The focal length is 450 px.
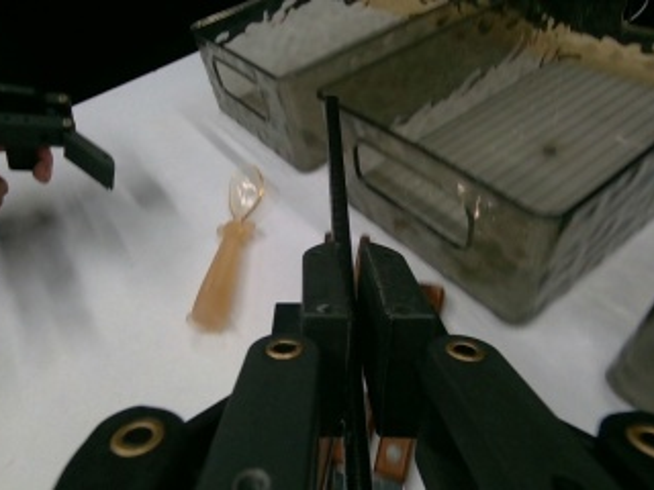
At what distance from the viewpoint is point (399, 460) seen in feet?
0.59

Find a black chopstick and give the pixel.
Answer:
(334, 162)

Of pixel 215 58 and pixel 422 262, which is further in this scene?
pixel 215 58

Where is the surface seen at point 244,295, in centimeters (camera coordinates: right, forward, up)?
(-4.9, 26.0, -2.9)

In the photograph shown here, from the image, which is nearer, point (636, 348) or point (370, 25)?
point (636, 348)

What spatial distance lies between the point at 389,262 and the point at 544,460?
49 mm

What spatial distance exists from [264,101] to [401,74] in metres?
0.10

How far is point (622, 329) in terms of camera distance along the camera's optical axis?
0.700 feet

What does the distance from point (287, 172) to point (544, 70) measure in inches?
9.18

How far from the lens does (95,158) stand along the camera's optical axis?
11.03 inches

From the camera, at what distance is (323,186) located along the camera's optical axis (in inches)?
12.47

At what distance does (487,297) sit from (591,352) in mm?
50

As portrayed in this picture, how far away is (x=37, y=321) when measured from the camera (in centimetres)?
27.1

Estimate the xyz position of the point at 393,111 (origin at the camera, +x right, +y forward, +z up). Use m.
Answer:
(0.045, 0.304, 0.091)

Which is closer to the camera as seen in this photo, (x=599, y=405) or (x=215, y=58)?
(x=599, y=405)

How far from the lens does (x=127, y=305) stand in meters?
0.27

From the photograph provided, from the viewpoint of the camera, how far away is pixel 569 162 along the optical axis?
296mm

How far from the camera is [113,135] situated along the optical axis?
41.7 centimetres
